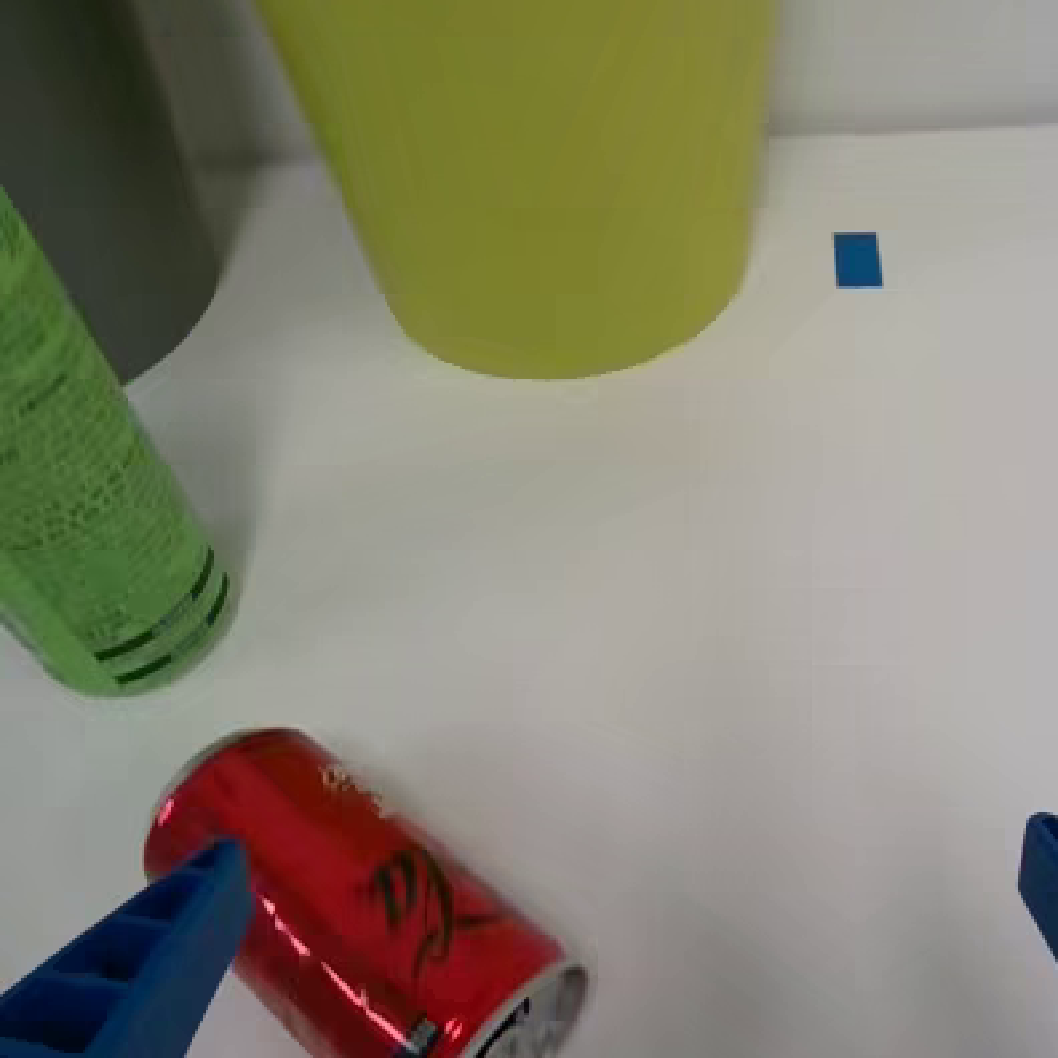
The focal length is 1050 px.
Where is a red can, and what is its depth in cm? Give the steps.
Position in the image: (428, 997)
Edges: (275, 1014), (441, 848)
Apparent span = sqrt((441 - 275)^2 + (1014 - 848)^2) = 235 px
Real span: about 5.0 cm
Distance = focal length * real span / apparent span = 1050 * 5.0 / 235 = 22.3 cm
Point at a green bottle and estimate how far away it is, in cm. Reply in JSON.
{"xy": [100, 559], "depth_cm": 28.9}
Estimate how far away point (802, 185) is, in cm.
48.7
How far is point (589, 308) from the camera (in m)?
0.386
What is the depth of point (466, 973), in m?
0.217
